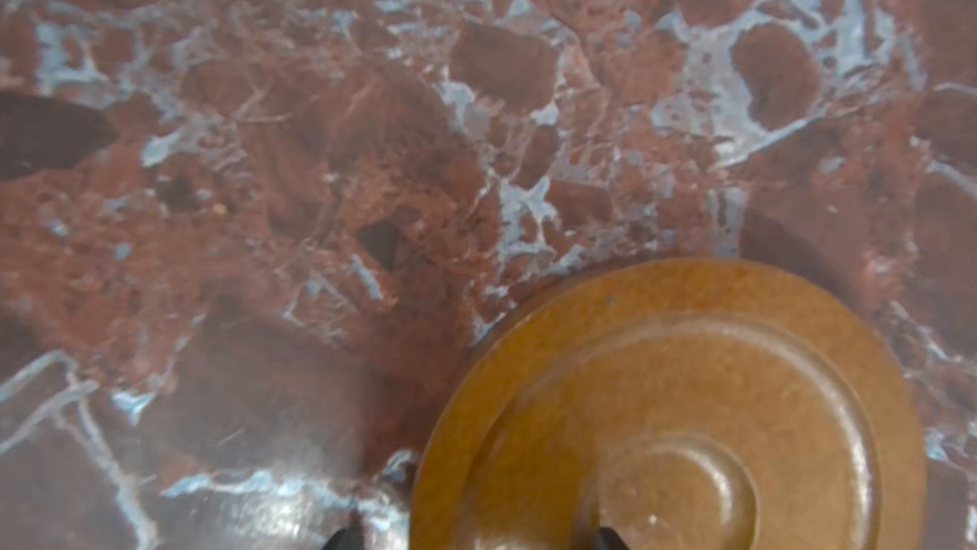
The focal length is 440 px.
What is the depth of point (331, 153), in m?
0.085
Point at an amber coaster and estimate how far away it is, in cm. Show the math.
Pixel: (689, 407)
Opposite edges: (417, 477), (924, 477)
Span in the image = 924 − 417 = 507 px
True span ≈ 10.6 cm
Distance from the camera = focal length × true span ÷ span in the image = 440 × 10.6 ÷ 507 = 9.2 cm
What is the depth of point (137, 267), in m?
0.086
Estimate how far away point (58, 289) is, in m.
0.086
